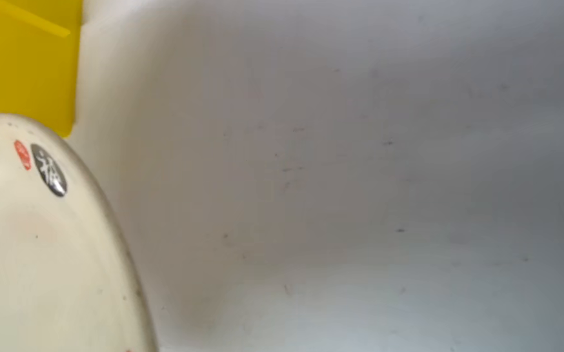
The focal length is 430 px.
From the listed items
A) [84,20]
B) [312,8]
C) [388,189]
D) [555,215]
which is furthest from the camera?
[84,20]

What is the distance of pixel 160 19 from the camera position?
224mm

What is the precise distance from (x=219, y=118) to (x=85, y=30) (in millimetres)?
135

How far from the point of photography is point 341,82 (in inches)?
6.76

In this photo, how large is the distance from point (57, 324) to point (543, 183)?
14.3 cm

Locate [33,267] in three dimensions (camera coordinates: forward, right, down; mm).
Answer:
(129, -82, 29)

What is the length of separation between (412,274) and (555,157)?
0.048m

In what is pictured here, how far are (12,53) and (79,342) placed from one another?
6.86 inches

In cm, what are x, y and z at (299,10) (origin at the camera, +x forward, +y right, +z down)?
(18.3, 0.5, -6.3)

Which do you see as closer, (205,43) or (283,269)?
(283,269)

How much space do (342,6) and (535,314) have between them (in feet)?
0.356

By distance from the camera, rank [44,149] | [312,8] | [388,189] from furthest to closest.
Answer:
[312,8]
[388,189]
[44,149]

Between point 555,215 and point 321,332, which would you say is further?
point 321,332

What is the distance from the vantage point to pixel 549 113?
0.143m

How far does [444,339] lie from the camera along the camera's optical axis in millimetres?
148

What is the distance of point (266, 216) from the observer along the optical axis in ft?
0.593

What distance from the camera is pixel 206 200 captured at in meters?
0.196

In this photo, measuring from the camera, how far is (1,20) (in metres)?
0.207

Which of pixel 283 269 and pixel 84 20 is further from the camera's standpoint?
pixel 84 20

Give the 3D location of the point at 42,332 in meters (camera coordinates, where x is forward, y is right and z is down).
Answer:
(0.127, -0.076, 0.048)

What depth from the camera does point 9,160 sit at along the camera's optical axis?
0.415 ft

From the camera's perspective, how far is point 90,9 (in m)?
0.260

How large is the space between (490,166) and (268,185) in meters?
0.073
